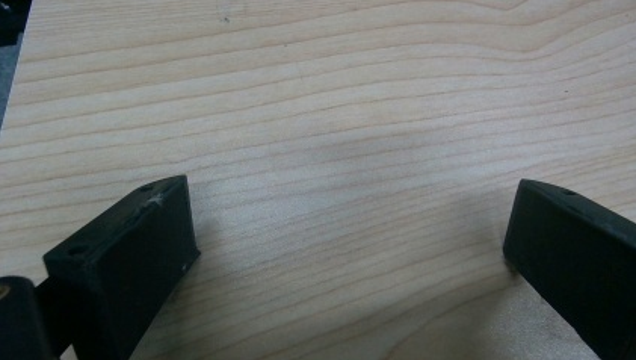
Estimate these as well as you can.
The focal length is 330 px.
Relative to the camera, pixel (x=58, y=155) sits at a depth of 11.2cm.
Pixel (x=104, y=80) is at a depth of 12.4cm.
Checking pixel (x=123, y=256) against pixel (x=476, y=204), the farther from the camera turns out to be pixel (x=476, y=204).
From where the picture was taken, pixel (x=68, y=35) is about 13.3cm away.
